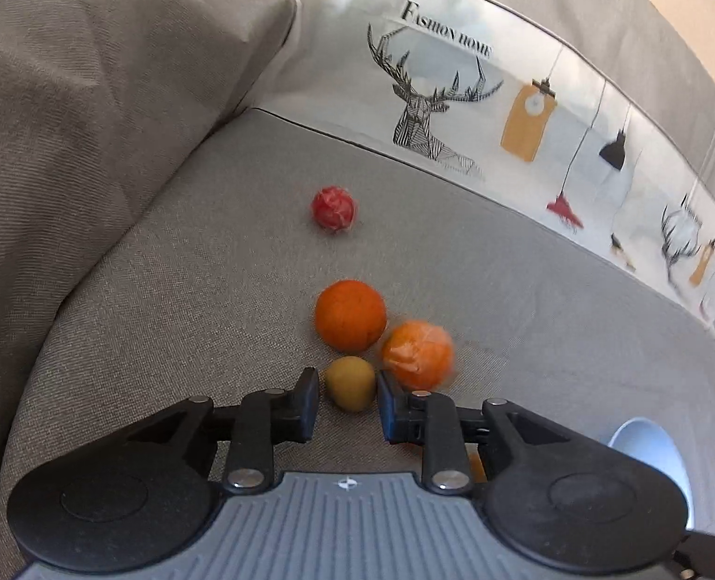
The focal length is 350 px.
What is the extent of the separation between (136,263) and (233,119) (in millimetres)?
198

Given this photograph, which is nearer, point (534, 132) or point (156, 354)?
point (156, 354)

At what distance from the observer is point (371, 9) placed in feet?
1.072

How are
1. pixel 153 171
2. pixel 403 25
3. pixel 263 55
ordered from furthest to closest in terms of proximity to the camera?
pixel 403 25 > pixel 263 55 > pixel 153 171

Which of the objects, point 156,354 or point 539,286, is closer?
point 156,354

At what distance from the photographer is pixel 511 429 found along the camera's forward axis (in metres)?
0.077

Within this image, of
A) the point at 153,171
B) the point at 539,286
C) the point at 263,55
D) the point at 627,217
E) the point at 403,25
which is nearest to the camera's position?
the point at 153,171

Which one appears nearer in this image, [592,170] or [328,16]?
[328,16]

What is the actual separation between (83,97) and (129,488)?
131mm

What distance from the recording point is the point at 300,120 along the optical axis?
33.9 cm

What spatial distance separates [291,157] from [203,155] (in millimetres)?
80

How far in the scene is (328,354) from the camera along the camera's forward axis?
18.8 cm

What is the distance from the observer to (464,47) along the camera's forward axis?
0.357 meters

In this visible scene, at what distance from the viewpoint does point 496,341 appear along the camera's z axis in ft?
0.795

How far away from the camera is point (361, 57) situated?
370mm

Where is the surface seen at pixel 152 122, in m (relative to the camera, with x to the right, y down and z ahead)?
(-0.106, -0.088, 0.143)

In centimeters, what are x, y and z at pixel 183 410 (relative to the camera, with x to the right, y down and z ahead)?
(-4.8, 3.3, 8.4)

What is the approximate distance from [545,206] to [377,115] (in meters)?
0.259

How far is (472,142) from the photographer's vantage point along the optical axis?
0.419 meters

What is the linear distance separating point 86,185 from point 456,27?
44.8 cm

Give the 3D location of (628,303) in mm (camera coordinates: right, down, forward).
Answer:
(371, 16, 371)

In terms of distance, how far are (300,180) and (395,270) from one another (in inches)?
4.26

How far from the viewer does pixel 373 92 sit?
1.284ft
